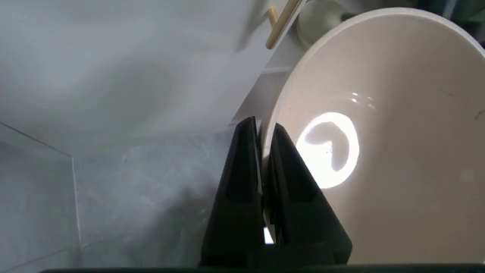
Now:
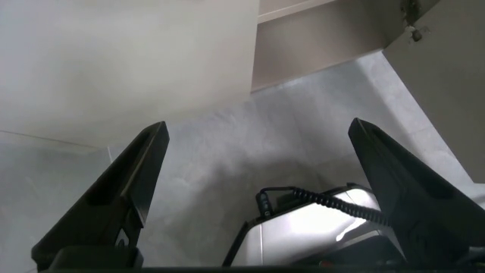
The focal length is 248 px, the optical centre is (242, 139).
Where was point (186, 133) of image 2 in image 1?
[157, 154]
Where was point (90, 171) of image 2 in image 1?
[55, 179]
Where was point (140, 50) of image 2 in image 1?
[176, 80]
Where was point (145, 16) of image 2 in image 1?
[198, 59]
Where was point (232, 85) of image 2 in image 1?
[219, 117]
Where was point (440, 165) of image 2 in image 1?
hidden
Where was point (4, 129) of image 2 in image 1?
[11, 124]
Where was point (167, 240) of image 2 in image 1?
[123, 259]
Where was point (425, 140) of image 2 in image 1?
hidden
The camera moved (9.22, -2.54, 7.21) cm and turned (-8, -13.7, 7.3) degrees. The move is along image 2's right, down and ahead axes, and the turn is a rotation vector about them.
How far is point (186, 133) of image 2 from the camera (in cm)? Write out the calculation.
Match in image 1: (157, 154)
Lens distortion: small
Corrected for the turn = (157, 154) rotated by (8, 13.7, -7.3) degrees = (220, 126)
Parallax in x = 220 - 186 = 34 px
Pixels from centre = 220 - 242 = -22 px
Depth = (focal length * move right - pixels from centre * move ahead) / parallax = (248 * 9.22 - (-22) * 7.21) / 34 = (2286.56 - (-158.62)) / 34 = 2445.18 / 34 = 71.9 cm
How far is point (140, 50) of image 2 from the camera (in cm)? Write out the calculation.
Match in image 1: (176, 80)
Lens distortion: small
Corrected for the turn = (176, 80) rotated by (8, 13.7, -7.3) degrees = (226, 50)
Parallax in x = 226 - 140 = 86 px
Pixels from centre = 226 - 242 = -16 px
Depth = (focal length * move right - pixels from centre * move ahead) / parallax = (248 * 9.22 - (-16) * 7.21) / 86 = (2286.56 - (-115.36)) / 86 = 2401.92 / 86 = 27.9 cm
